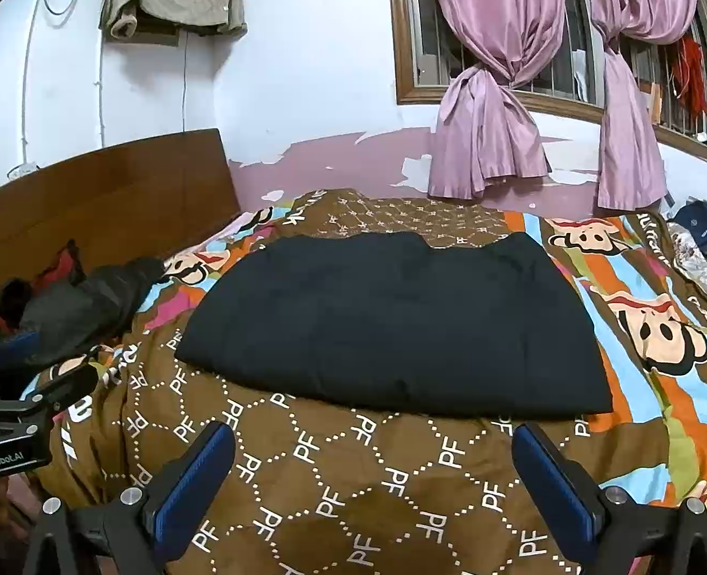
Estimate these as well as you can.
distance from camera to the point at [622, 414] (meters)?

0.273

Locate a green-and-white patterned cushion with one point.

Not found

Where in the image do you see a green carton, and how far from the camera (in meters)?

No green carton in this image

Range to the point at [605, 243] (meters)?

0.889

